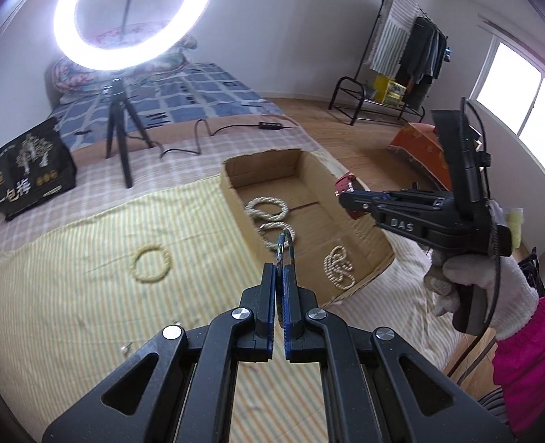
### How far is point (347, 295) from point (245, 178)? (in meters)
0.255

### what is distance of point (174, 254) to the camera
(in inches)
11.0

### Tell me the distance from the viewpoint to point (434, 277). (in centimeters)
15.5

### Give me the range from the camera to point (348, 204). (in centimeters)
22.2

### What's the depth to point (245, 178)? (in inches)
14.8

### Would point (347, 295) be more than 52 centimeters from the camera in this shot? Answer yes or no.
No.

